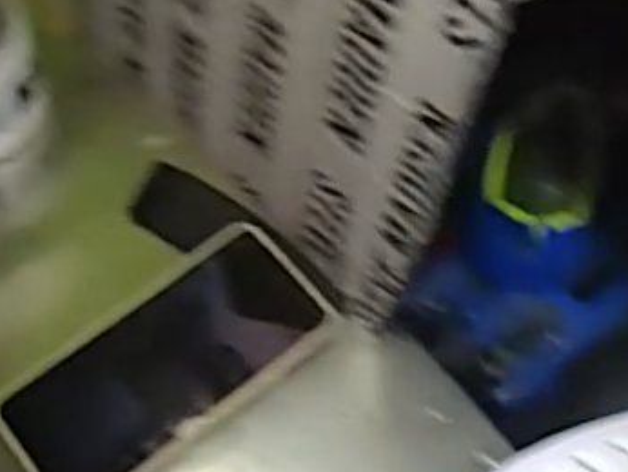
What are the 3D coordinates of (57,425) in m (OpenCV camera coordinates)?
(-0.126, 0.093, 0.506)

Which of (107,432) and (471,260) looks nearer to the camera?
(107,432)

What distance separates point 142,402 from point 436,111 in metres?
0.21

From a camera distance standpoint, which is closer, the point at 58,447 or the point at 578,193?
the point at 58,447

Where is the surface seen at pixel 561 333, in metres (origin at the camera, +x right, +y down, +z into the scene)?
(0.138, 0.054, 0.581)

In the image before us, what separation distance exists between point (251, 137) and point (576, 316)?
0.686 feet

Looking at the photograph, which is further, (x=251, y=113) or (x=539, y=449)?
(x=251, y=113)

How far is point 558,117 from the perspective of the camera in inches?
22.47

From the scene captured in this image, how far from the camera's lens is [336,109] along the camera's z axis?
0.47 meters

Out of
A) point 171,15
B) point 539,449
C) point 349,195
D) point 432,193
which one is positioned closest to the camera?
point 539,449

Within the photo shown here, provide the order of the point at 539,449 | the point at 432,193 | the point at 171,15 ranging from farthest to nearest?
the point at 171,15, the point at 432,193, the point at 539,449

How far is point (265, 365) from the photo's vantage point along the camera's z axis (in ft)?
1.71

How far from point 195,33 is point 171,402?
19.5 centimetres

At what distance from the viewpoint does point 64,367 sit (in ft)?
1.71

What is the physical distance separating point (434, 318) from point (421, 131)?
0.20 meters

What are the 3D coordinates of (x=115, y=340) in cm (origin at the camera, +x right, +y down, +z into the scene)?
(-10.2, 5.4, 52.9)

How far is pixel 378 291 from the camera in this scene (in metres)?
0.53

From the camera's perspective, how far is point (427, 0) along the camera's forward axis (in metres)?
0.39

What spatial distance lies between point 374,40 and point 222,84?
0.15m

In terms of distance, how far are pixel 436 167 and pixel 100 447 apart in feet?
0.71

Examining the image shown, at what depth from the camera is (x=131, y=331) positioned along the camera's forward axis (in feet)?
1.74

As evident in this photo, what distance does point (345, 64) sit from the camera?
45.1cm

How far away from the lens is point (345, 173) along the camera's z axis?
491mm
